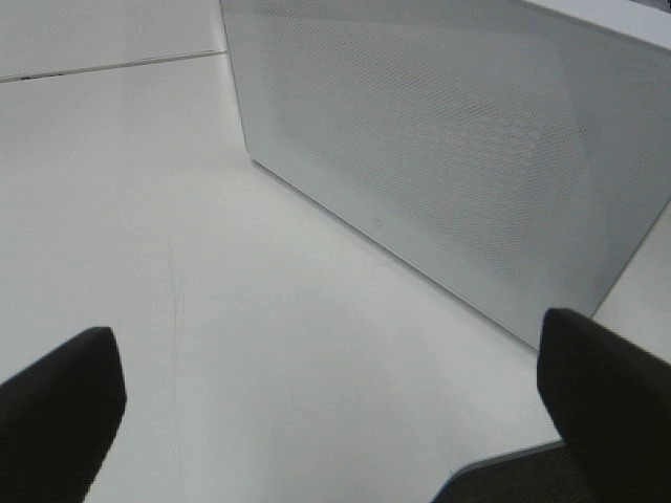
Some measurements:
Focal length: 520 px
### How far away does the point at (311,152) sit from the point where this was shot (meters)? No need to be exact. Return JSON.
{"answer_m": 0.44}

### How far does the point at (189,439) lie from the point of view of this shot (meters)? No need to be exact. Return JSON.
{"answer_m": 0.36}

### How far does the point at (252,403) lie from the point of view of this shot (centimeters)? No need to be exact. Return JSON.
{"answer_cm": 37}

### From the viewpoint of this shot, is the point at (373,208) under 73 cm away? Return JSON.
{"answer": true}

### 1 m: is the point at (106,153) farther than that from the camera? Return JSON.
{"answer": false}

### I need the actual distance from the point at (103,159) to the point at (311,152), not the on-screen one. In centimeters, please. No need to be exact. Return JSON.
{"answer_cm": 25}

